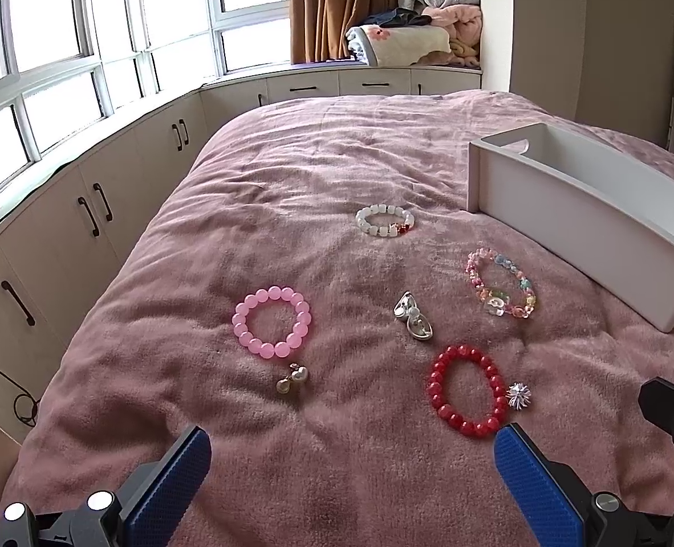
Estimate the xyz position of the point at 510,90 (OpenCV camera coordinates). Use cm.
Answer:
(74.2, -84.6, 127.1)

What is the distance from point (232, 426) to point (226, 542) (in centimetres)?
8.0

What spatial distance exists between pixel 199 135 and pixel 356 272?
1.62 meters

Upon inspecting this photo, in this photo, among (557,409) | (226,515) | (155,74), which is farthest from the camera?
(155,74)

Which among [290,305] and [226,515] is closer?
[226,515]

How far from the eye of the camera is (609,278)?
0.920ft

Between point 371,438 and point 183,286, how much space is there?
0.23 metres

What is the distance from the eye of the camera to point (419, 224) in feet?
1.27

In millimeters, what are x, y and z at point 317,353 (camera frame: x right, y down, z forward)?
(-15, 61, 261)

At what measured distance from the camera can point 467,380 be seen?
0.771ft

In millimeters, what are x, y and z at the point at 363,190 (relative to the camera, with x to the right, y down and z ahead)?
(34, -110, 449)

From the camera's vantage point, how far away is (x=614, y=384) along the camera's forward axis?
20.0 cm

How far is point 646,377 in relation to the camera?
0.20 m

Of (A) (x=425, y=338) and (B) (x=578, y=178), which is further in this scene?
(B) (x=578, y=178)

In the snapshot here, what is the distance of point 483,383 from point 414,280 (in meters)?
0.12

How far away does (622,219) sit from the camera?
0.779 ft

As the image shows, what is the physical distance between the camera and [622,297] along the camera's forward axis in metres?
0.27

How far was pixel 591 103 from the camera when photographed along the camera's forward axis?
129.9 centimetres

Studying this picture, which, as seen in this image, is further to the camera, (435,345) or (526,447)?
(435,345)

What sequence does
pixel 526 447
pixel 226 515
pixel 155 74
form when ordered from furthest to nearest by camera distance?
pixel 155 74
pixel 226 515
pixel 526 447

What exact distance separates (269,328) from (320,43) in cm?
210.2

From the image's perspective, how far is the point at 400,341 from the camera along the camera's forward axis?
0.876 ft

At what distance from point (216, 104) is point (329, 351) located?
1.78 m
